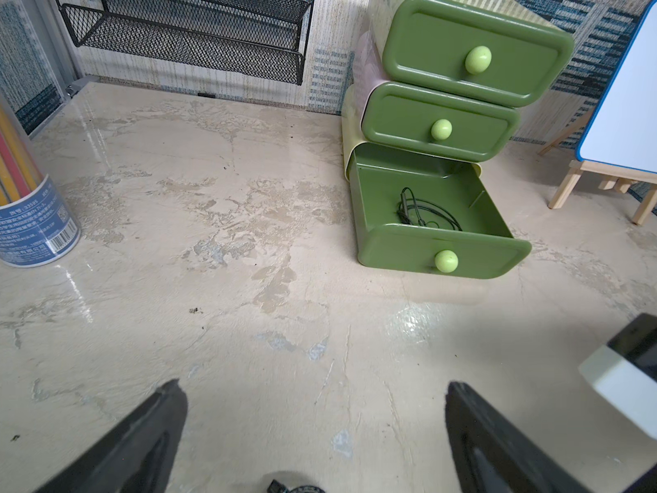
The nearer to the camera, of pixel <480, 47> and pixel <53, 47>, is pixel <480, 47>.
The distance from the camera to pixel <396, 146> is 36 centimeters.
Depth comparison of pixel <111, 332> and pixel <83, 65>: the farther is pixel <83, 65>.
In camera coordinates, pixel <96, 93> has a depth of 44 centimeters.
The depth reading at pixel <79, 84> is 45 centimeters.
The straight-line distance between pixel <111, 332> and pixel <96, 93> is 43 centimeters.
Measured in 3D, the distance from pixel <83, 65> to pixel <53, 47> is 4 centimeters.
